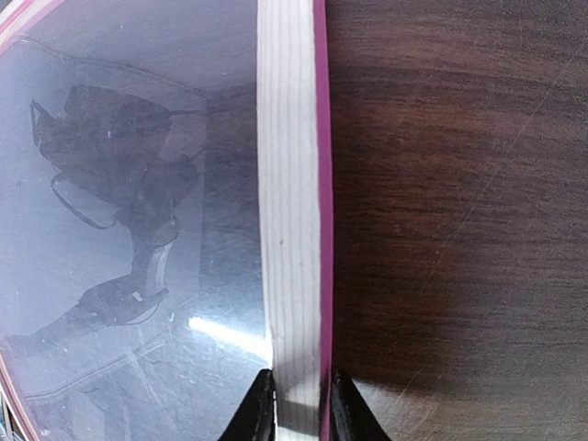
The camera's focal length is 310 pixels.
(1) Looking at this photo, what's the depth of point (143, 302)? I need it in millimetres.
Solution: roughly 118 mm
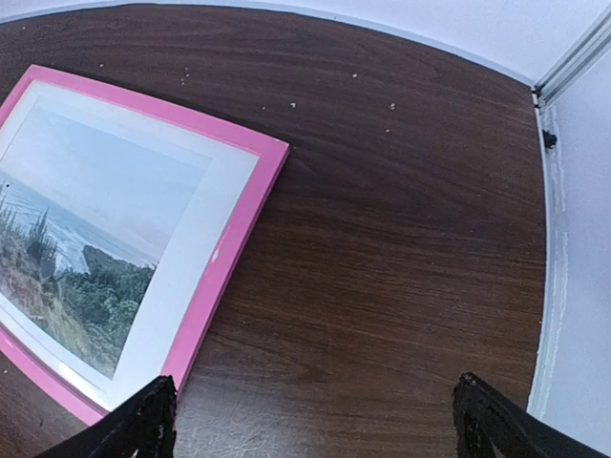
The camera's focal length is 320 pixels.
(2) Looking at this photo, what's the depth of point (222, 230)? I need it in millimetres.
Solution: roughly 280 mm
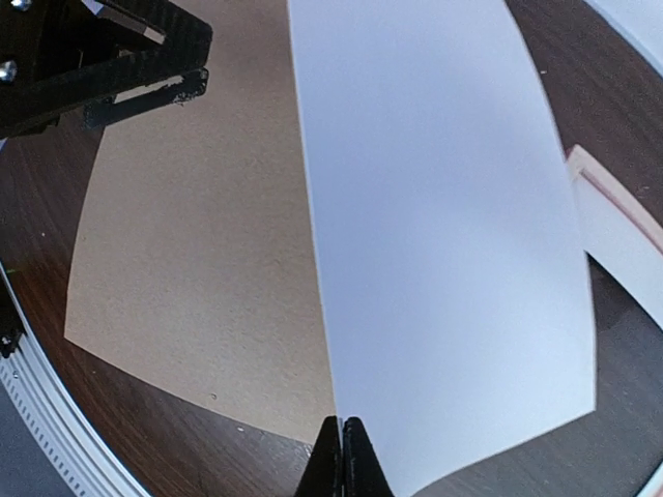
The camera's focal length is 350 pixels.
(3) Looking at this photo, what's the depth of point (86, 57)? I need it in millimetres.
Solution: roughly 137 mm
